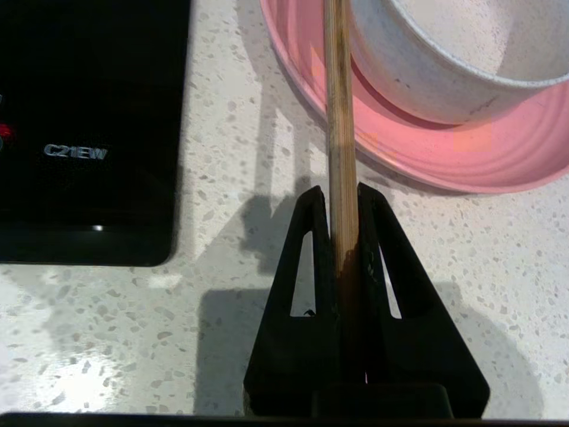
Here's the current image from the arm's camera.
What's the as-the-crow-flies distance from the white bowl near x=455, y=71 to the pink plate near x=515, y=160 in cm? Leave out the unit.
7.6

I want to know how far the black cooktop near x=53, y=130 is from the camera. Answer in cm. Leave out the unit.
15.4

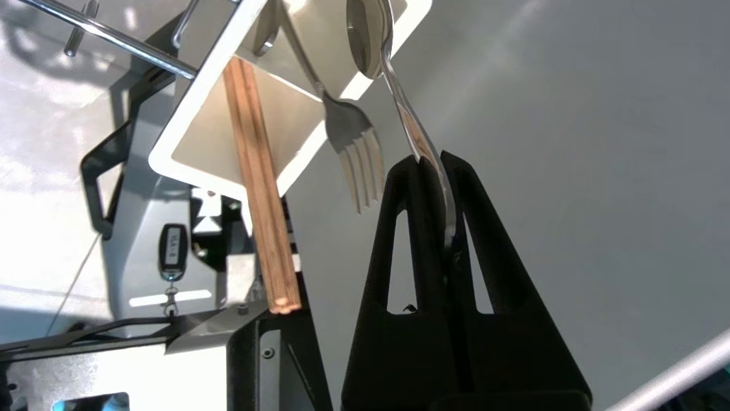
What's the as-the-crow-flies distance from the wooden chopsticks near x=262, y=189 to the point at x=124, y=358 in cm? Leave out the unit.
23.5

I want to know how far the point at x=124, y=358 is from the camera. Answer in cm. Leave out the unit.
39.0

